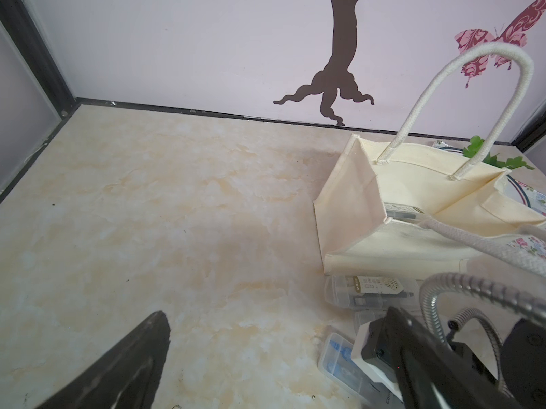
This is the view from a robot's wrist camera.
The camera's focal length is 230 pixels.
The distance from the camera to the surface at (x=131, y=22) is 407 millimetres.
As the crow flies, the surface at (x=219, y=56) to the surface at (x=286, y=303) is 452 millimetres.
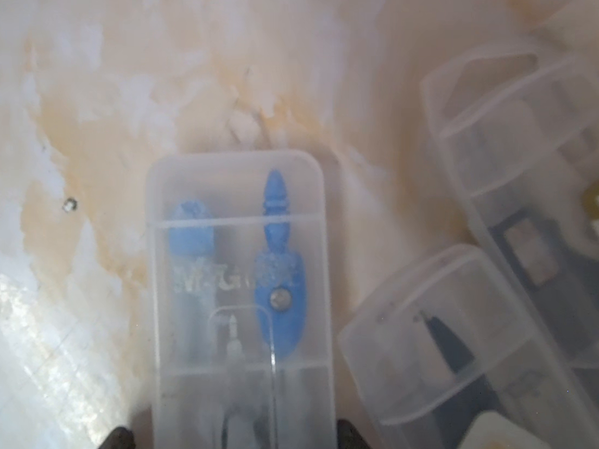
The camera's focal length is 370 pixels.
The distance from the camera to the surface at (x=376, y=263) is 104 millimetres.
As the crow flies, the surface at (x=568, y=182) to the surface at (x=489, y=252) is 22 millimetres.
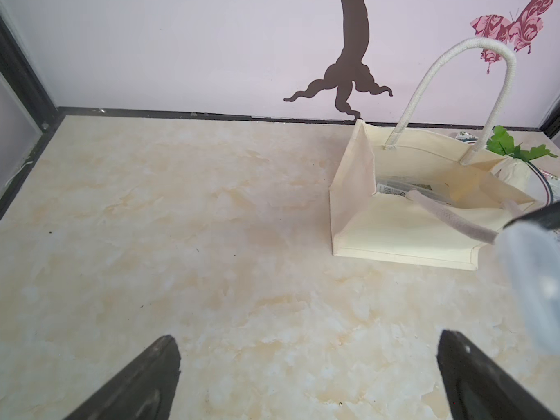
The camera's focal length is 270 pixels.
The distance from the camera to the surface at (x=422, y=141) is 342 millimetres.
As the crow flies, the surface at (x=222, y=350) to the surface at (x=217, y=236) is 146 millimetres.
